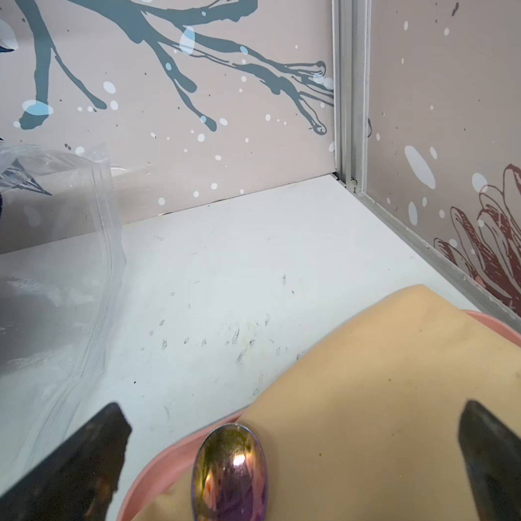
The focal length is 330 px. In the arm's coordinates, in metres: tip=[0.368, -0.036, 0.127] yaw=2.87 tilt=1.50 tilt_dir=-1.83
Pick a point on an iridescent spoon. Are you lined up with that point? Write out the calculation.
Iridescent spoon: pixel (230, 473)
Where the gripper would land, going straight down: below the picture
Offset right in the picture ≈ -0.037 m
Offset up in the picture ≈ 0.032 m
Picture right, in the arm's axes = (cos(yaw), sin(yaw)) = (cos(2.87), sin(2.87)) = (-0.963, 0.268)
Picture up, in the arm's axes = (-sin(yaw), cos(yaw)) = (-0.268, -0.963)
Move = offset right × picture right + offset up × picture up = -0.037 × (-0.963, 0.268) + 0.032 × (-0.268, -0.963) = (0.027, -0.041) m
Target = tip + move = (0.368, -0.036) + (0.027, -0.041) = (0.395, -0.077) m
Distance to move = √(0.027² + (-0.041)²) = 0.049 m
Lined up (within 0.02 m)? 0.049 ≥ 0.02, so no
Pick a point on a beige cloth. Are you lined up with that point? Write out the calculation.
Beige cloth: pixel (428, 398)
Where the gripper would land, going straight down: below the picture
Offset right in the picture ≈ 0.078 m
Offset up in the picture ≈ 0.070 m
Picture right, in the arm's axes = (cos(yaw), sin(yaw)) = (cos(2.87), sin(2.87)) = (-0.963, 0.268)
Picture up, in the arm's axes = (-sin(yaw), cos(yaw)) = (-0.268, -0.963)
Move = offset right × picture right + offset up × picture up = 0.078 × (-0.963, 0.268) + 0.070 × (-0.268, -0.963) = (-0.094, -0.047) m
Target = tip + move = (0.368, -0.036) + (-0.094, -0.047) = (0.274, -0.083) m
Distance to move = √((-0.094)² + (-0.047)²) = 0.105 m
Lined up (within 0.02 m)? 0.105 ≥ 0.02, so no
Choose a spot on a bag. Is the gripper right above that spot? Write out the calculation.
Bag: pixel (69, 244)
Where the gripper would land, going straight down: below the picture
Offset right in the picture ≈ -0.286 m
Offset up in the picture ≈ 0.288 m
Picture right, in the arm's axes = (cos(yaw), sin(yaw)) = (cos(2.87), sin(2.87)) = (-0.963, 0.268)
Picture up, in the arm's axes = (-sin(yaw), cos(yaw)) = (-0.268, -0.963)
Move = offset right × picture right + offset up × picture up = -0.286 × (-0.963, 0.268) + 0.288 × (-0.268, -0.963) = (0.198, -0.354) m
Target = tip + move = (0.368, -0.036) + (0.198, -0.354) = (0.566, -0.390) m
Distance to move = √(0.198² + (-0.354)²) = 0.406 m
Lined up (within 0.02 m)? 0.406 ≥ 0.02, so no
